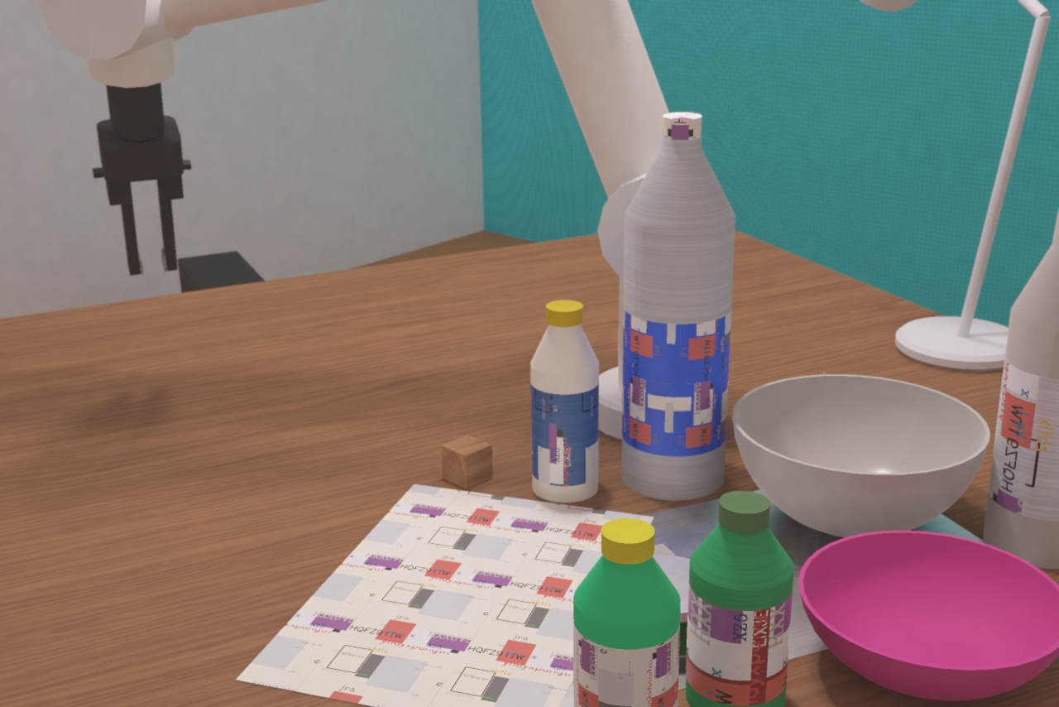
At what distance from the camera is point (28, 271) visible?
147.22 inches

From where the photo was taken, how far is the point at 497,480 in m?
1.104

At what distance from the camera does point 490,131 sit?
16.296ft

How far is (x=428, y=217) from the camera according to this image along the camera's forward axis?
4.892 meters

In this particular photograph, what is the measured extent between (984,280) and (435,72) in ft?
6.953

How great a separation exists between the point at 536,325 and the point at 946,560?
0.673 m

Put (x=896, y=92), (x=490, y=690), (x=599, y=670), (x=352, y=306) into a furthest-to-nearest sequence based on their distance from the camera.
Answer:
(x=896, y=92) > (x=352, y=306) > (x=490, y=690) > (x=599, y=670)

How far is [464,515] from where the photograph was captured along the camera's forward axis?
104.4 cm

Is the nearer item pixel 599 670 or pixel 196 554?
pixel 599 670

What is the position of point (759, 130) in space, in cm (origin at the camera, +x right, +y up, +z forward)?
(74.5, 72.1, 414.4)

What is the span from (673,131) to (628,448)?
0.877ft

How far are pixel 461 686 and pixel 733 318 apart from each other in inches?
30.37

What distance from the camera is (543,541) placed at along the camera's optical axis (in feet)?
3.287

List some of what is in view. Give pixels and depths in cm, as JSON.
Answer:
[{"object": "block", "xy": [467, 461], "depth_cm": 108.2}, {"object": "bottle", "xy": [564, 408], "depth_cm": 103.4}]

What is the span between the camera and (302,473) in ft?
3.687

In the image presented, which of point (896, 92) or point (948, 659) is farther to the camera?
point (896, 92)

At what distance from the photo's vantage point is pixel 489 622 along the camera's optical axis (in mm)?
893

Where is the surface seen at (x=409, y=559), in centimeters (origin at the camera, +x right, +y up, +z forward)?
(-9.1, -15.7, 97.8)
